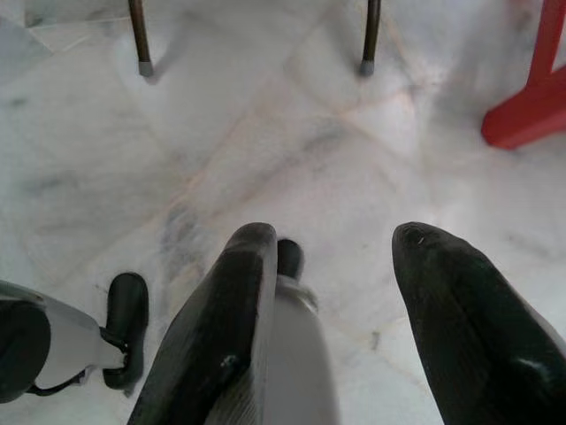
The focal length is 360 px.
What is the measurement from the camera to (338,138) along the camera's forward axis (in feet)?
2.205

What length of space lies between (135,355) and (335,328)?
34.9cm

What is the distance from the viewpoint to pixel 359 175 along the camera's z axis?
0.667 metres

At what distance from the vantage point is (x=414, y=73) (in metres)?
0.687

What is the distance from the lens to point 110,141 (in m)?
0.673

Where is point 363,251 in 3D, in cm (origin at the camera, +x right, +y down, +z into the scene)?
(14.9, 8.2, 65.6)

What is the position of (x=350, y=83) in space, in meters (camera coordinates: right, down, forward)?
(0.129, -0.236, 0.681)

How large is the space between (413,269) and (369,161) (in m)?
0.608

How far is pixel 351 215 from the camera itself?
0.661 meters

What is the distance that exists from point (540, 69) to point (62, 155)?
0.838 m

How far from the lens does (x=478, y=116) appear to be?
2.259 ft

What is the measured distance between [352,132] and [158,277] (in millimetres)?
451

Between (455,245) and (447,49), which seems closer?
(455,245)

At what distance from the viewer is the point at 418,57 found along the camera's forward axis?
69.0 centimetres

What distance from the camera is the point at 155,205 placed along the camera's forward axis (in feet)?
2.178

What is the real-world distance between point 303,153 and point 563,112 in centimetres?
40.7

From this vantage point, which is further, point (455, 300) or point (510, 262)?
point (510, 262)

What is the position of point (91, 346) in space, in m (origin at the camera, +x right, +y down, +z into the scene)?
(-0.239, 0.173, 0.440)

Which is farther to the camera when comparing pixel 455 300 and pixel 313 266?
pixel 313 266

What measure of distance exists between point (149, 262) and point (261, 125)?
1.082 ft

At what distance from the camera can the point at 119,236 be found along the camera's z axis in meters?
0.659
